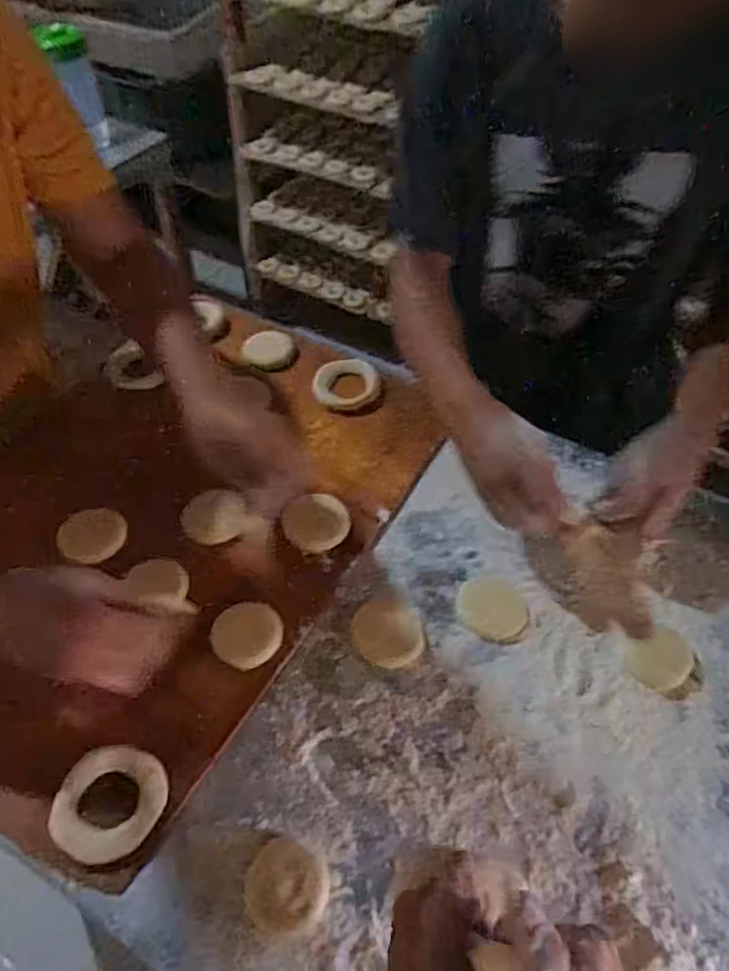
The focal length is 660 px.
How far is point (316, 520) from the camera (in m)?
0.67
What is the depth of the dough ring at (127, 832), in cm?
50.1
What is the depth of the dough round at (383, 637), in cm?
61.4
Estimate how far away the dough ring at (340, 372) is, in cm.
80.5
